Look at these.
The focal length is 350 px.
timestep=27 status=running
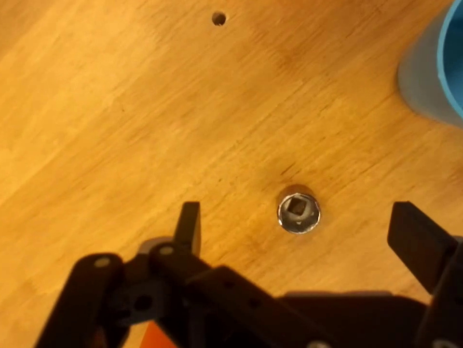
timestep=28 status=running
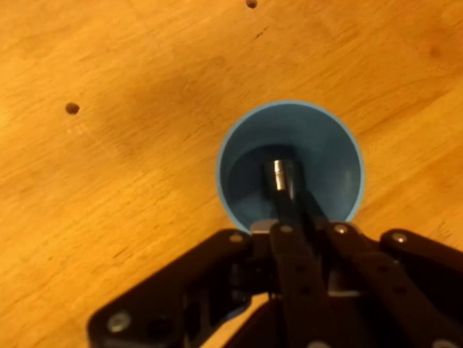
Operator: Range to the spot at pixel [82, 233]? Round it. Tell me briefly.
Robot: 26cm.
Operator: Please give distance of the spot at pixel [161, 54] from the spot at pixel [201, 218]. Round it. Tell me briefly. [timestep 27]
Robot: Close to 12cm.
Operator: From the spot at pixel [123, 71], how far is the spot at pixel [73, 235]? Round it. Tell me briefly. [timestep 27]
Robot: Estimated: 13cm.
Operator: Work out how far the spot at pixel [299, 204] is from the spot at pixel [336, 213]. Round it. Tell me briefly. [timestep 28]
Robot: I get 4cm.
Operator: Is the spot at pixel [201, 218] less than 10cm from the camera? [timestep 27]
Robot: No.
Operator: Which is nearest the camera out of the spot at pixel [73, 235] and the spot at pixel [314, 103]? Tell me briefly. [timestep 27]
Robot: That's the spot at pixel [314, 103].
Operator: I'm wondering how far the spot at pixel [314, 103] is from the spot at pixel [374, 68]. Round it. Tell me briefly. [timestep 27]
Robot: approx 4cm
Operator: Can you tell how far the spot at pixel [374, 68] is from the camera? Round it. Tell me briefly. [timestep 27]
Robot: Somewhere near 23cm.
